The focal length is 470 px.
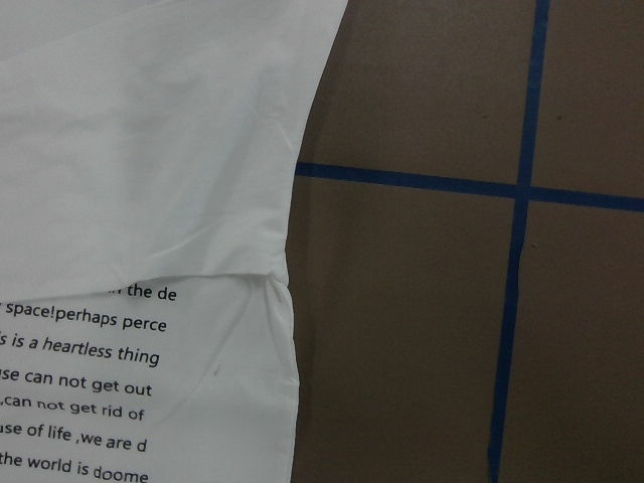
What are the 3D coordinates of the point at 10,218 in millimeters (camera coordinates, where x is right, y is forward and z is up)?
(-222, 329, 15)

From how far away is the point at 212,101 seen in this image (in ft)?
1.08

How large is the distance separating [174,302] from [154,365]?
46mm

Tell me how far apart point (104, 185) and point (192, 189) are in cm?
6.3

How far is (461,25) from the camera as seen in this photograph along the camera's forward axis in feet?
1.11

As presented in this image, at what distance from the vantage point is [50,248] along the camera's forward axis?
32.9 cm

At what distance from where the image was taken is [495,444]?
334 millimetres

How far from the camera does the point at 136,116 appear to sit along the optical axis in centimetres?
33.1

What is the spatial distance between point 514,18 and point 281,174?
0.21m

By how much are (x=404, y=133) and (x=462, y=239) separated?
0.289 ft

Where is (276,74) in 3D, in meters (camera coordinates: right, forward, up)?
(-0.034, 0.331, 0.117)

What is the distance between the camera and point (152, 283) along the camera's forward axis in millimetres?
329

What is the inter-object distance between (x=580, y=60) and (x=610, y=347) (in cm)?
21.0

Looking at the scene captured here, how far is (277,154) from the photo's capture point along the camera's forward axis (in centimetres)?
32.9

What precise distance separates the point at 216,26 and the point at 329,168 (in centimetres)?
13.0

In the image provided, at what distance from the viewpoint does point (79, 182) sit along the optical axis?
33.0 cm

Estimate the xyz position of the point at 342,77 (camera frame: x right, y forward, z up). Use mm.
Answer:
(14, 338, 118)

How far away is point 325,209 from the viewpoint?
336mm
